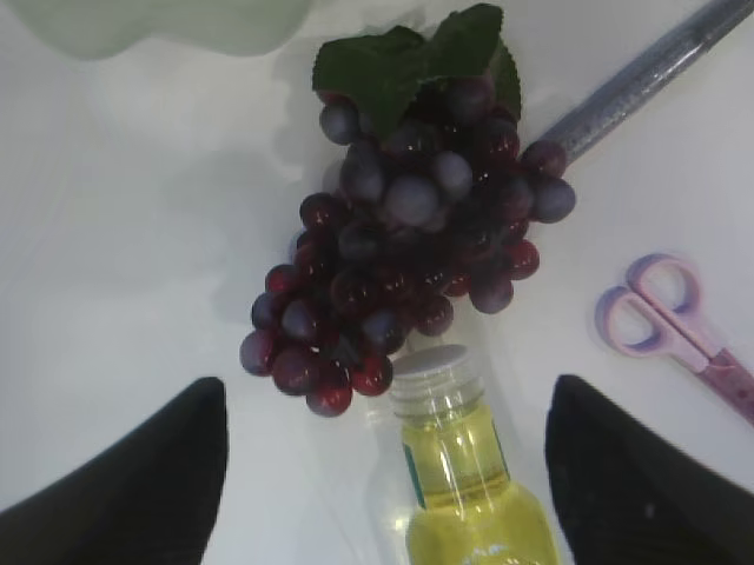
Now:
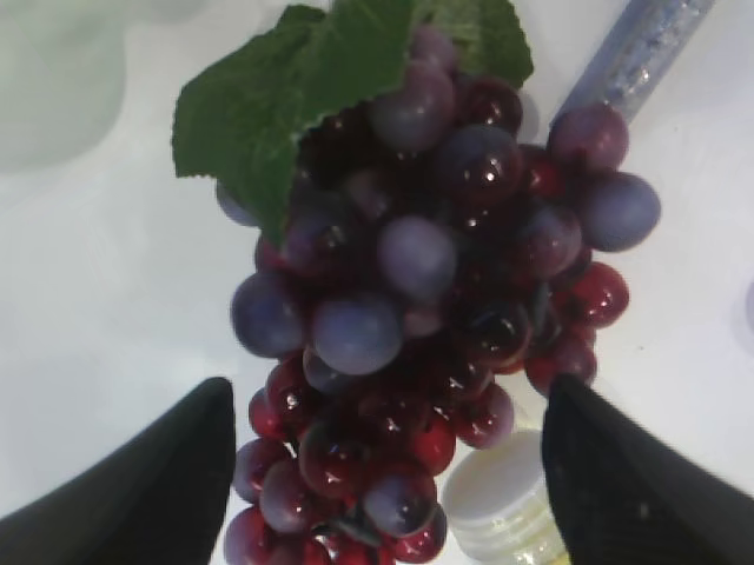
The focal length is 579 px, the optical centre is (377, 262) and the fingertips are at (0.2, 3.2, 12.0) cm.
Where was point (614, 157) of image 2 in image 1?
[557, 172]
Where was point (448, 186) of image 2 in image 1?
[477, 146]
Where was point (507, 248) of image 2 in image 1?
[491, 199]
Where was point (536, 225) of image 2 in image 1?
[514, 187]
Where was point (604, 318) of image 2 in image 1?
[523, 272]
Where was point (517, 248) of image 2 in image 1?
[498, 199]
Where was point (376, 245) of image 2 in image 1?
[431, 163]
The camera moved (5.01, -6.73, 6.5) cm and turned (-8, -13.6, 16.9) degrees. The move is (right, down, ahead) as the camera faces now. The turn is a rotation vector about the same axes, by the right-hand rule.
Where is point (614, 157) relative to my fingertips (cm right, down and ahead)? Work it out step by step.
In image 1: (557, 172)
Lens distortion: small
With the camera's turn undone = (557, 172) rotated by (8, 13.6, -16.9) degrees = (679, -6)
Disparity in y = -6 - 157 = -163 px
Pixels from centre = -6 - 262 = -268 px
Depth = (focal length * move down - pixels from centre * move ahead) / disparity = (579 * (-6.73) - (-268) * 6.5) / (-163) = (-3896.67 - (-1742)) / (-163) = -2154.67 / (-163) = 13.2 cm
Right of the camera = (x - centre x) * depth / focal length = (614 - 377) * 13.2 / 579 = 5.4 cm
Down from the camera = (y - centre y) * depth / focal length = (157 - 262) * 13.2 / 579 = -2.4 cm
Offset = (right, down, depth) - fingertips = (5.4, -2.4, 13.2) - (0.2, 3.2, 12.0) = (5.2, -5.6, 1.2) cm
Between the fingers? no
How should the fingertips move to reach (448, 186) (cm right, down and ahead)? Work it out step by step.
In image 1: (477, 146)
Lens distortion: small
With the camera's turn undone = (477, 146) rotated by (8, 13.6, -16.9) degrees = (577, 0)
Disparity in y = 0 - 186 = -186 px
Pixels from centre = 0 - 262 = -262 px
Depth = (focal length * move down - pixels from centre * move ahead) / disparity = (579 * (-6.73) - (-262) * 6.5) / (-186) = (-3896.67 - (-1703)) / (-186) = -2193.67 / (-186) = 11.8 cm
Right of the camera = (x - centre x) * depth / focal length = (448 - 377) * 11.8 / 579 = 1.4 cm
Down from the camera = (y - centre y) * depth / focal length = (186 - 262) * 11.8 / 579 = -1.5 cm
Offset = (right, down, depth) - fingertips = (1.4, -1.5, 11.8) - (0.2, 3.2, 12.0) = (1.2, -4.7, -0.2) cm
Between the fingers? no
